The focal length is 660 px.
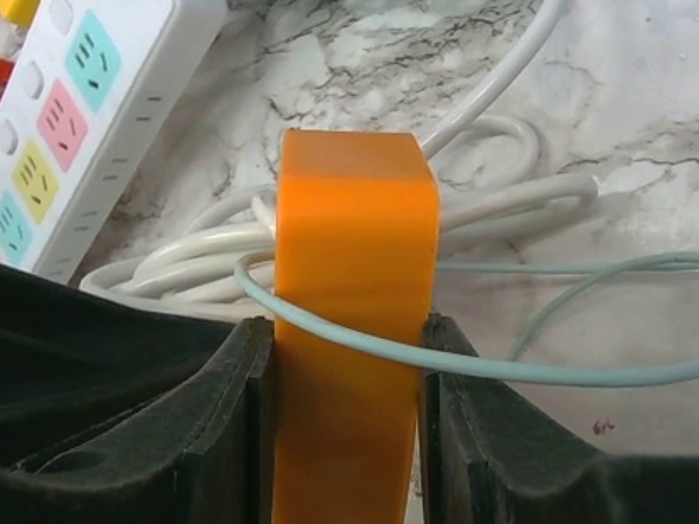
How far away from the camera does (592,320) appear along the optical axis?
0.23 metres

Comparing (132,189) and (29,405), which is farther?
(132,189)

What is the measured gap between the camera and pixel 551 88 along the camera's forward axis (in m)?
0.24

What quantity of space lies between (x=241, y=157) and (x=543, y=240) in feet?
0.56

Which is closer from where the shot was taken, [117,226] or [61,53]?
[61,53]

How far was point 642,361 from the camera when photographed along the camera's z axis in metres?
0.21

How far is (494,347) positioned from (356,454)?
0.11 metres

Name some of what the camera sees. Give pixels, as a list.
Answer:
- thin pale-green cable [597, 371]

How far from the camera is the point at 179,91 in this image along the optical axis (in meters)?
0.31

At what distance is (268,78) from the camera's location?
0.33 m

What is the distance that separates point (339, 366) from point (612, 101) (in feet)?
0.50

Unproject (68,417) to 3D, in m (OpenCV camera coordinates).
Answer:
(-0.061, 0.033, 0.146)

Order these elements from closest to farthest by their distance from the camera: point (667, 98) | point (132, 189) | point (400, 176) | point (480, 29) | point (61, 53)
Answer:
point (400, 176)
point (667, 98)
point (480, 29)
point (61, 53)
point (132, 189)

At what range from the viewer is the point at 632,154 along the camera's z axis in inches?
8.67

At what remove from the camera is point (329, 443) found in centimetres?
14.5

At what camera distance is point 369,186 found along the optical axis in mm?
125

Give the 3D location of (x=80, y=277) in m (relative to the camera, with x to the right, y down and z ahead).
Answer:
(-0.168, 0.009, 0.421)
